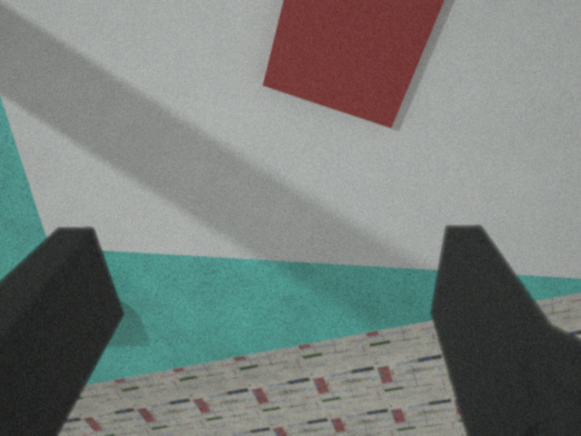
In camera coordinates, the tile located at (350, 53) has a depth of 0.30 metres.
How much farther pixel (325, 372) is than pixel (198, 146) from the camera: 1.39 metres.
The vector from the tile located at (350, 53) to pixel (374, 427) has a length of 1.94 metres.
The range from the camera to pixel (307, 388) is 1.81 metres.
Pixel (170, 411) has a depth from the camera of 1.96 metres.
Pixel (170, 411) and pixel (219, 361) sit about 0.41 metres from each other.
